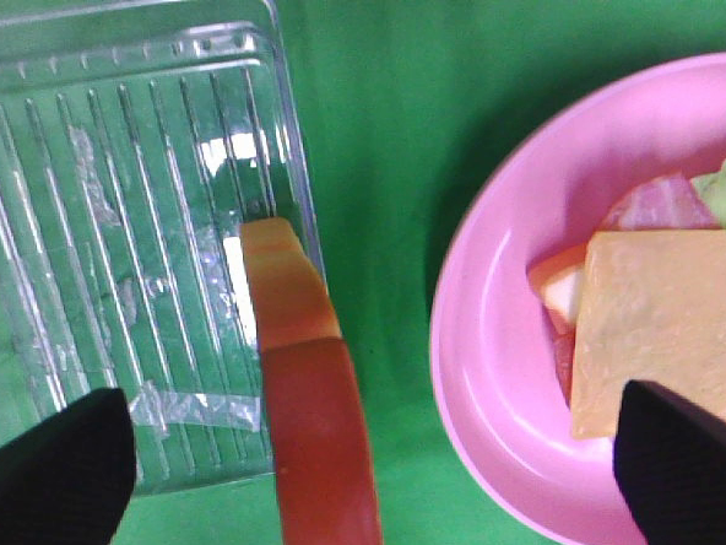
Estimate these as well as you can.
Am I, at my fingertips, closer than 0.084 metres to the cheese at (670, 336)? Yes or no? no
